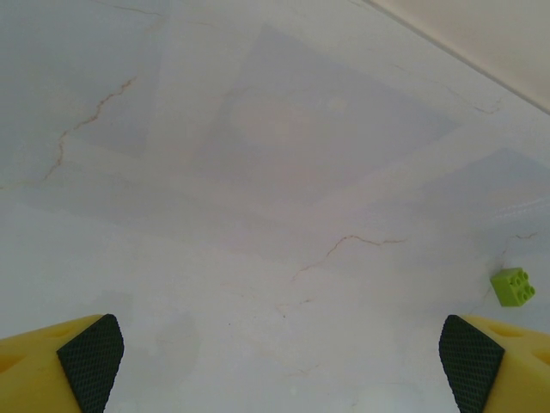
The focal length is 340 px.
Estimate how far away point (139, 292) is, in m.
0.211
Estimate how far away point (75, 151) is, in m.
0.217
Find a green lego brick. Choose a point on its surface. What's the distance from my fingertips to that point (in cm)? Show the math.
Where the fingertips would meet: pixel (281, 331), depth ≈ 9.4 cm
Green lego brick: pixel (514, 292), depth ≈ 34.6 cm
Ahead = object depth − fingertip depth = 34.6 − 9.4 = 25.2 cm
Right of the fingertips ≈ 24.6 cm
Down from the fingertips ≈ 5.4 cm
Straight-line distance = √(ahead² + right² + down²) = √(25.2² + 24.6² + 5.4²) = 35.6 cm
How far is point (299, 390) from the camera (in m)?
0.238
